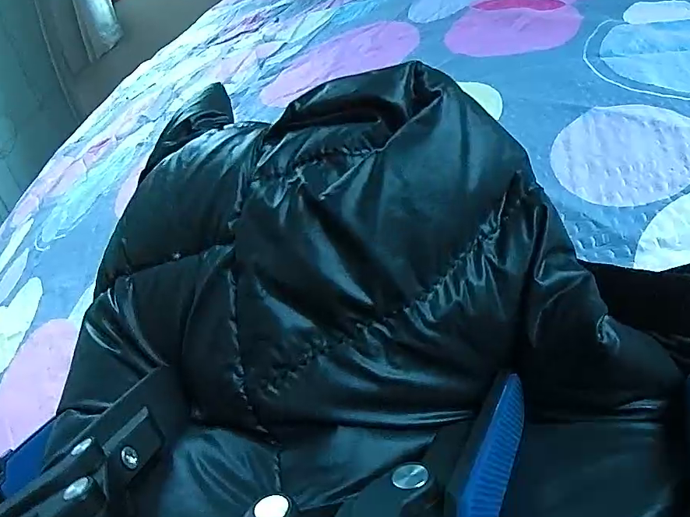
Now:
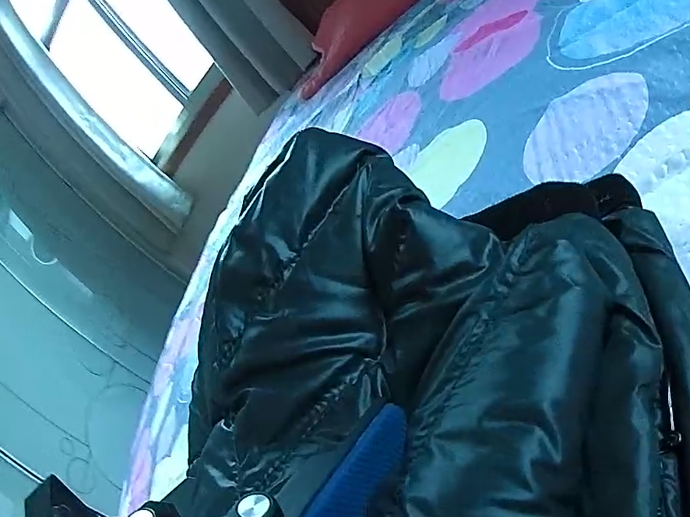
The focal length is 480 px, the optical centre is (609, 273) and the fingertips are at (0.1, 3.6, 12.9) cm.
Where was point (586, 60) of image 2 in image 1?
[635, 83]
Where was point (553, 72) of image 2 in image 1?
[593, 78]
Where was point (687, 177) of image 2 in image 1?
out of view
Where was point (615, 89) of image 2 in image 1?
[673, 127]
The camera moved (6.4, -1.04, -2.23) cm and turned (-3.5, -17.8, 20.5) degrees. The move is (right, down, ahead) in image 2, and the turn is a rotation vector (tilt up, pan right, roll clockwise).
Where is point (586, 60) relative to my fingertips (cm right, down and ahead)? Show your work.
Match in image 1: (635, 83)
Lens distortion: noticeable, but triangulation still works here
With the camera's turn undone = (635, 83) rotated by (3.5, 17.8, -20.5) degrees = (710, 15)
Shift in x = 710 - 586 = 124 px
Pixels from centre = 710 - 609 = 101 px
Depth = (focal length * move right - pixels from centre * move ahead) / shift = (480 * 6.4 - 101 * (-2.23)) / 124 = (3072 - (-225.23)) / 124 = 3297.23 / 124 = 26.6 cm
Right of the camera ≈ -1.3 cm
Down from the camera ≈ -12.7 cm
From the fingertips = (right, down, depth) - fingertips = (-1.3, -12.7, 26.6) - (0.1, 3.6, 12.9) = (-1.4, -16.3, 13.7) cm
If I closed now, would that point be between the fingertips? no
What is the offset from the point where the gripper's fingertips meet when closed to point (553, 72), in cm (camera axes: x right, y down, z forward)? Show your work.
Match in image 1: (593, 78)
Lens distortion: noticeable, but triangulation still works here
With the camera's turn undone = (593, 78) rotated by (3.5, 17.8, -20.5) degrees = (667, 32)
Shift in x = 667 - 553 = 114 px
Pixels from centre = 667 - 609 = 58 px
Depth = (focal length * move right - pixels from centre * move ahead) / shift = (480 * 6.4 - 58 * (-2.23)) / 114 = (3072 - (-129.34)) / 114 = 3201.34 / 114 = 28.1 cm
Right of the camera ≈ -3.5 cm
Down from the camera ≈ -12.6 cm
From the fingertips = (right, down, depth) - fingertips = (-3.5, -12.6, 28.1) - (0.1, 3.6, 12.9) = (-3.6, -16.2, 15.2) cm
If I closed now, would that point be between the fingertips? no
